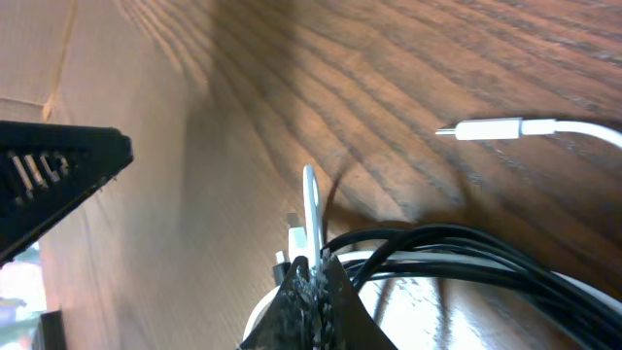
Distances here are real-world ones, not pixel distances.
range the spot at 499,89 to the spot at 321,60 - 8.1 cm
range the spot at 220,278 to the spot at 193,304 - 3.6 cm
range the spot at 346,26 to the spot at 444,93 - 5.9 cm
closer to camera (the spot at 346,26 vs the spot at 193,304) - the spot at 346,26
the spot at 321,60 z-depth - 15.2 cm
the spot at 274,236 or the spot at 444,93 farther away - the spot at 274,236
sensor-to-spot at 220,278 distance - 19.1 cm
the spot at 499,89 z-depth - 10.0 cm
